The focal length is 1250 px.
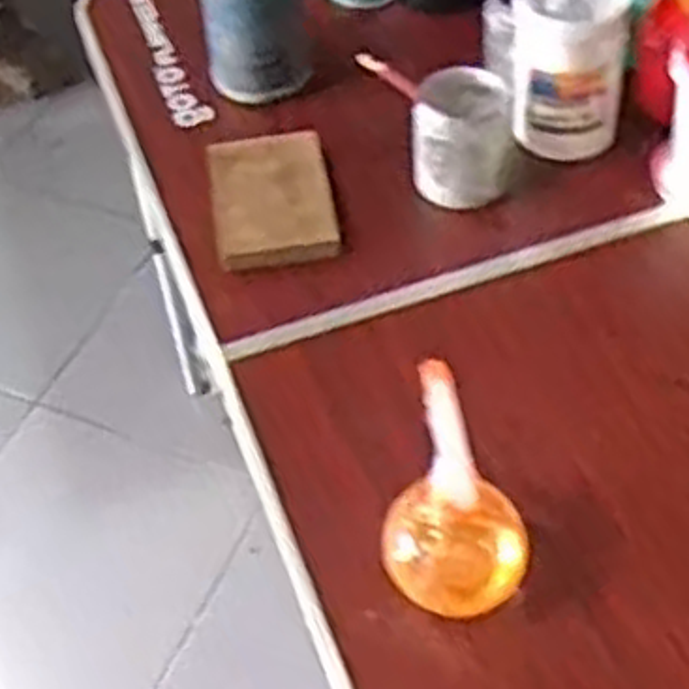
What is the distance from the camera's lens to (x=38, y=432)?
1.816m

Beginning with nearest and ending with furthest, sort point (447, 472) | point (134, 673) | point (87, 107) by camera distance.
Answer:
1. point (447, 472)
2. point (134, 673)
3. point (87, 107)

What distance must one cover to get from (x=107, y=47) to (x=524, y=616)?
0.800m

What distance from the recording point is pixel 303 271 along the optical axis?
3.491 feet

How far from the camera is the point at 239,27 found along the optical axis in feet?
3.783

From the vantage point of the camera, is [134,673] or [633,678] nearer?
[633,678]

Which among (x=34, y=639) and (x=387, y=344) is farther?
(x=34, y=639)

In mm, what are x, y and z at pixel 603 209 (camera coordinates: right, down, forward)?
(227, -119, 1089)

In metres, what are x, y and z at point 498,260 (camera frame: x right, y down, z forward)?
(0.131, -0.072, 1.060)

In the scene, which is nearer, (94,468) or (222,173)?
(222,173)

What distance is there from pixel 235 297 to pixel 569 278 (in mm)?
282

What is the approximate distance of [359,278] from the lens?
1.052m

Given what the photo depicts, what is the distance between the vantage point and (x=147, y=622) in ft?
5.656

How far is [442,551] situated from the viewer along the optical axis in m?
0.822

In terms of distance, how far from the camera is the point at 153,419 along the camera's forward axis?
5.881 ft

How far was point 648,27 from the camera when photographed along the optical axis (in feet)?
3.594

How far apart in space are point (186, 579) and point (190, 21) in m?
0.815

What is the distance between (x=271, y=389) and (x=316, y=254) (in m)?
0.140

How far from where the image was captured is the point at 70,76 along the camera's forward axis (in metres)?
2.458

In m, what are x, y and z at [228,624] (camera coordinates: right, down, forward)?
(-0.145, 0.346, 1.578)

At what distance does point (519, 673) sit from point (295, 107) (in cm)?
63.2

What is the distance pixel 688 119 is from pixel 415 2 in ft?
1.280

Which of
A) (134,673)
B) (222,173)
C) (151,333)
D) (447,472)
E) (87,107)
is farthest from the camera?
(87,107)
